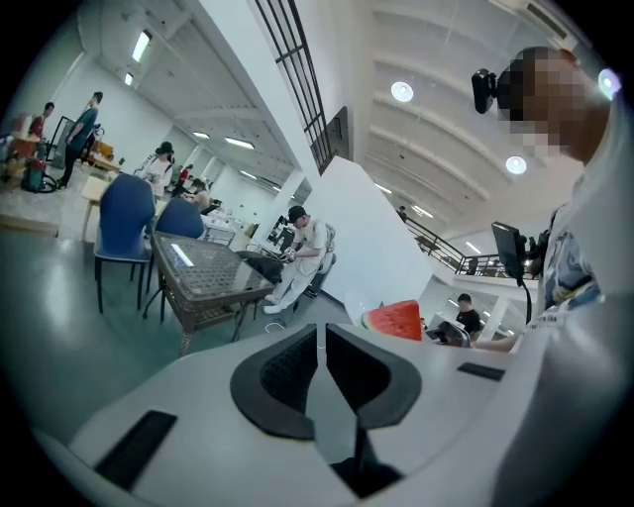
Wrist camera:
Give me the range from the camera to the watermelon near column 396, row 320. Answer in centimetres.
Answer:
Its depth is about 16.1 cm.
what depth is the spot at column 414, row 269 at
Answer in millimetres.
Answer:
About 3384 mm.
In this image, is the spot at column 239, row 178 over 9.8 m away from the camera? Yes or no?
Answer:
no
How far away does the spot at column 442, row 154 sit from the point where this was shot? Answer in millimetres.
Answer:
I'd estimate 3816 mm.
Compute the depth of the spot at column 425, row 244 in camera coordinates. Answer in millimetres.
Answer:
4909 mm, roughly.
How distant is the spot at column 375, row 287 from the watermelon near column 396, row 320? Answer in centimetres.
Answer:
It comes to 374.5 cm.
